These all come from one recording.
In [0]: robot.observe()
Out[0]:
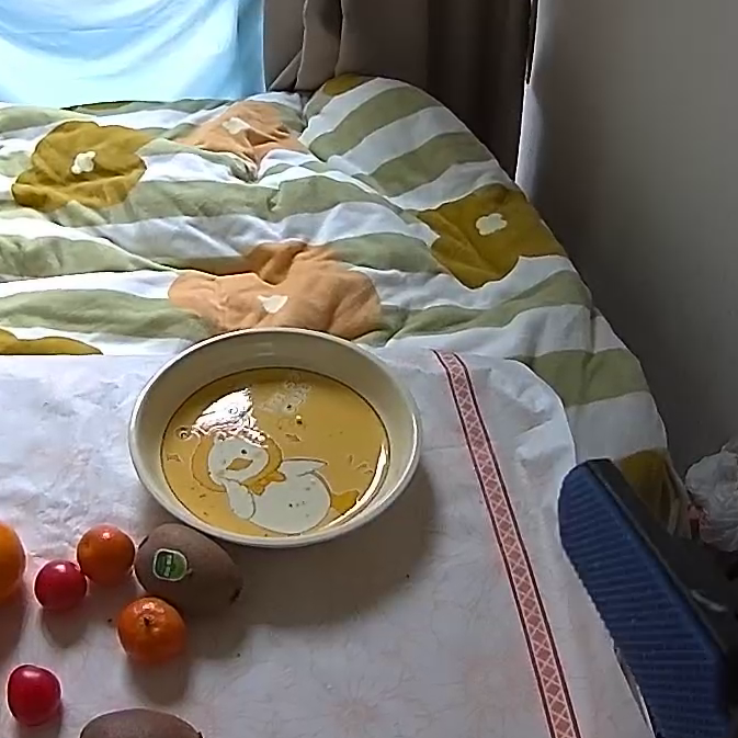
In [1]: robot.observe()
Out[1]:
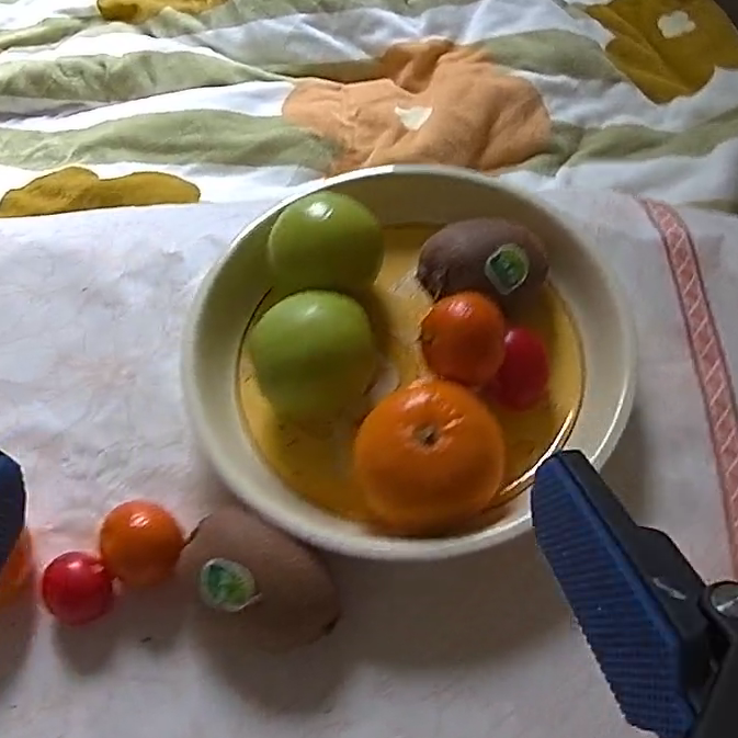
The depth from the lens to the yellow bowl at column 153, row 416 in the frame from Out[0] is 47 centimetres.
